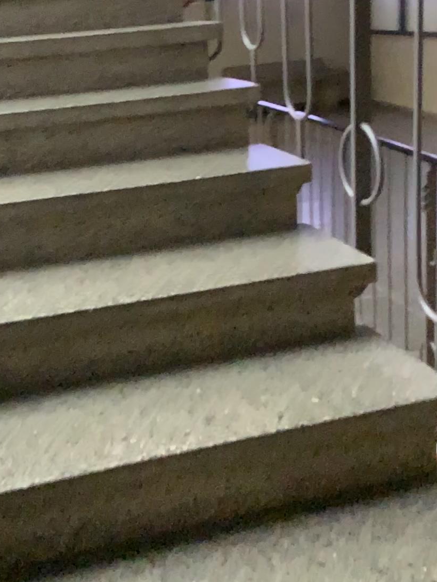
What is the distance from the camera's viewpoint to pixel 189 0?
266 cm

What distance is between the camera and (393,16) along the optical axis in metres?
1.52

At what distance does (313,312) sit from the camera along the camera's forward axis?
1.76 m

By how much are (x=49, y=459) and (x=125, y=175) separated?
784 millimetres

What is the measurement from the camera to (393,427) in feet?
5.05

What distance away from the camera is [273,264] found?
178 centimetres

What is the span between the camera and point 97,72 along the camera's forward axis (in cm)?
234

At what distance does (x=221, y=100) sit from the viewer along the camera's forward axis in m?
2.20

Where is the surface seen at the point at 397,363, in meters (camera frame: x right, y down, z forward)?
(0.35, 0.14, 1.69)

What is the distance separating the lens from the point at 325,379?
1.63 metres

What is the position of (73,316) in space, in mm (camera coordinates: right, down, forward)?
(-276, 48, 1599)

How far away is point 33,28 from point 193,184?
34.4 inches

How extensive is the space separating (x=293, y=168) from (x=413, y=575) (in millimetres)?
988

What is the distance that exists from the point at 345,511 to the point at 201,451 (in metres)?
0.29

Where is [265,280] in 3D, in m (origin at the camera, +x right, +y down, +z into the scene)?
(0.09, -0.02, 1.70)

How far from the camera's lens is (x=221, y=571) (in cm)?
136
